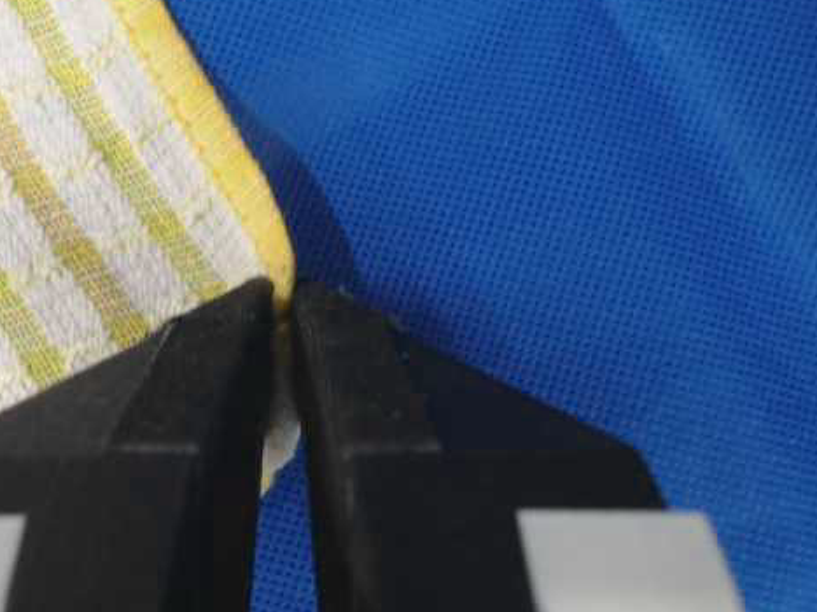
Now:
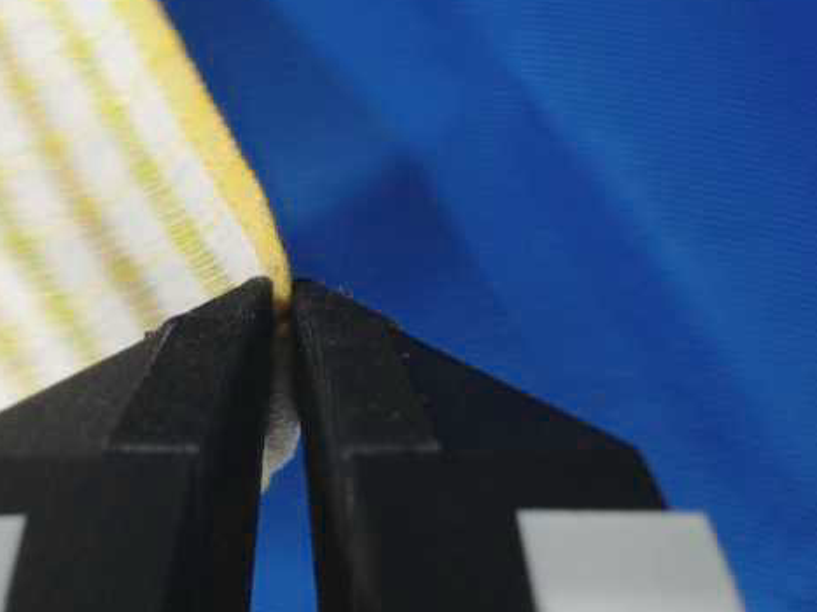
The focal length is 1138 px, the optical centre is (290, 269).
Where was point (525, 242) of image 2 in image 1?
[562, 179]
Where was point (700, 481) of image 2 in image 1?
[772, 471]
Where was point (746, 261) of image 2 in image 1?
out of view
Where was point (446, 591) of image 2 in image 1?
on the gripper
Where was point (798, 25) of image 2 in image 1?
out of view
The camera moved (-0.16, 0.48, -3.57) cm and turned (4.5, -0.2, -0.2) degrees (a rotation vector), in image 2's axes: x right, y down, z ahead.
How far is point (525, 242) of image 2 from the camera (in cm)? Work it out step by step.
In image 1: (562, 179)
Lens distortion: small
With the camera's turn undone = (562, 179) rotated by (-4.5, 0.2, 0.2) degrees = (566, 269)
Shift in x = 566 - 525 = 41 px
Pixels from centre = 566 - 290 = 276 px
Depth = (focal length * move right - pixels from centre * move ahead) / shift = (1138 * (-0.16) - 276 * (-3.57)) / 41 = (-182.08 - (-985.32)) / 41 = 803.24 / 41 = 19.6 cm
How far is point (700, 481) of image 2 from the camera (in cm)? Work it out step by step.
In image 1: (772, 471)
Lens distortion: small
With the camera's turn undone = (772, 471) rotated by (-4.5, 0.2, 0.2) degrees = (784, 567)
Shift in y = 567 - 481 = 86 px
Pixels from centre = 567 - 269 = 298 px
Depth = (focal length * move down - pixels from centre * move ahead) / shift = (1138 * 0.48 - 298 * (-3.57)) / 86 = (546.24 - (-1063.86)) / 86 = 1610.1 / 86 = 18.7 cm
